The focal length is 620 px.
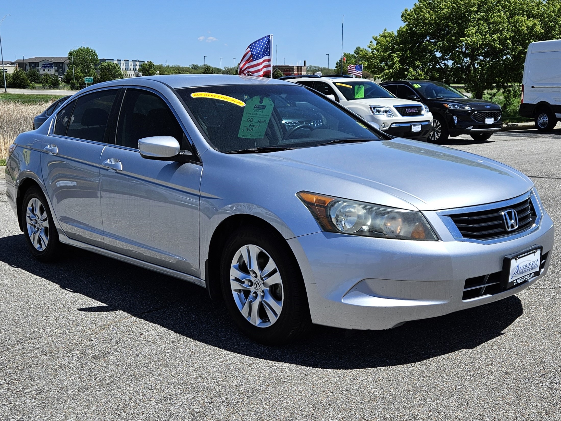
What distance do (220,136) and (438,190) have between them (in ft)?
4.92

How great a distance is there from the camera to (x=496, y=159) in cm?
1295

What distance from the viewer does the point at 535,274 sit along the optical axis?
12.0 feet

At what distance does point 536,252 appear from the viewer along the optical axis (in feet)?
11.8

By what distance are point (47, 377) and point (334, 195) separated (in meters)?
1.82

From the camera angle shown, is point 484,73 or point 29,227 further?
point 484,73

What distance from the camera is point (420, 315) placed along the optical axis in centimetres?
327

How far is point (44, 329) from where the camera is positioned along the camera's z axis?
4051mm

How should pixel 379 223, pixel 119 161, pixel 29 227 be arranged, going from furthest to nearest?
pixel 29 227, pixel 119 161, pixel 379 223

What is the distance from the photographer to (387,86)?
17.7 m

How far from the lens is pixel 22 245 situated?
20.8 ft

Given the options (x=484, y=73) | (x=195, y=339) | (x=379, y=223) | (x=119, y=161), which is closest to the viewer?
(x=379, y=223)

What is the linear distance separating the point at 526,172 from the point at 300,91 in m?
6.89

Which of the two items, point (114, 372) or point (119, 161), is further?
point (119, 161)

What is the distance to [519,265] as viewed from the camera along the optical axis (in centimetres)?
344

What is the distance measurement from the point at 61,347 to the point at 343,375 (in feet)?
5.64

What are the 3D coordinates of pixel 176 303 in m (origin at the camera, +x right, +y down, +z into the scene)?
(-0.75, 0.67, 4.50)

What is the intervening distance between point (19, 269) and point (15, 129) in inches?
497

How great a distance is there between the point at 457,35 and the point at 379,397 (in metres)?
26.6

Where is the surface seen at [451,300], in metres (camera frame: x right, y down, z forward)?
(0.89, 0.47, 3.25)

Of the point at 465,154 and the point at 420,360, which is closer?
the point at 420,360

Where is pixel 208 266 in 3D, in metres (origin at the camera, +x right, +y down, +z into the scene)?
(-0.45, 0.35, 3.89)

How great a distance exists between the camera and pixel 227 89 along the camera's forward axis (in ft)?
14.8
